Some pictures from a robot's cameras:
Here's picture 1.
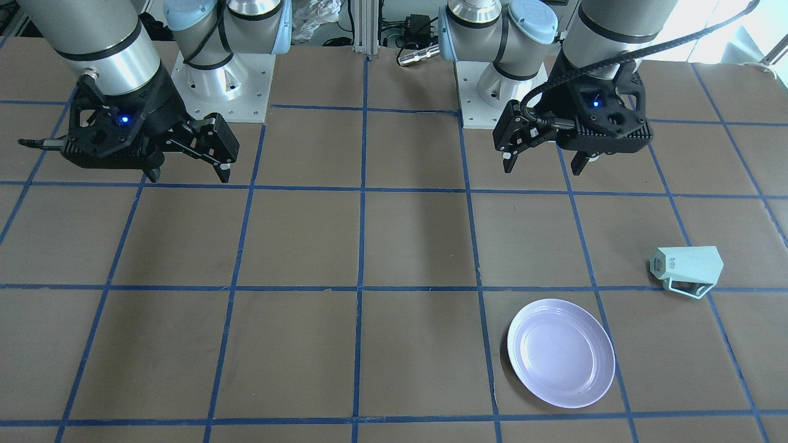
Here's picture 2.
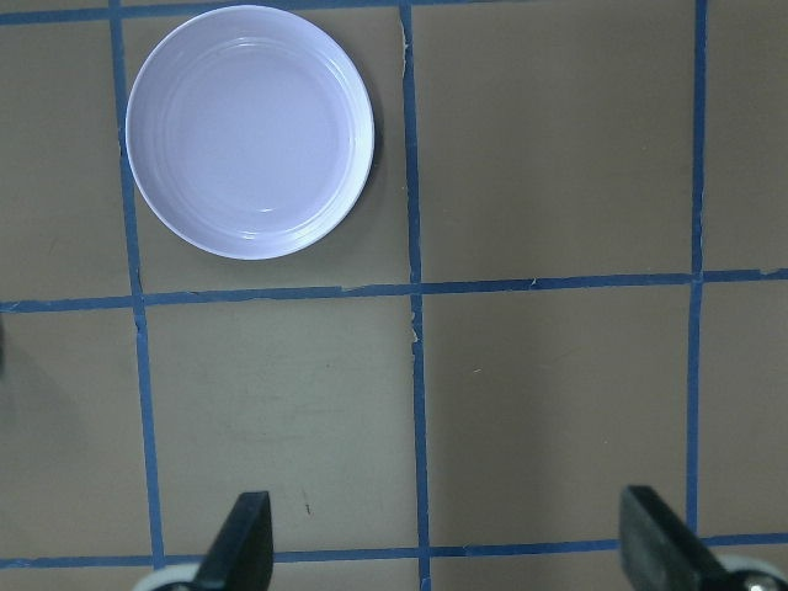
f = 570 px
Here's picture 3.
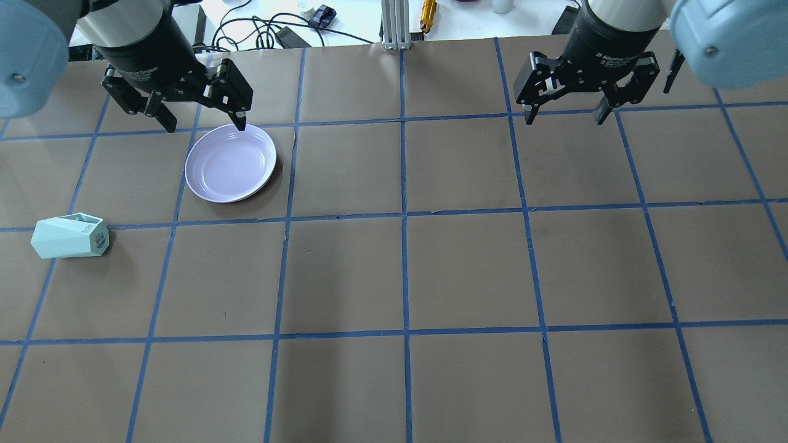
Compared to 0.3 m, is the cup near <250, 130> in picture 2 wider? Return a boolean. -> false
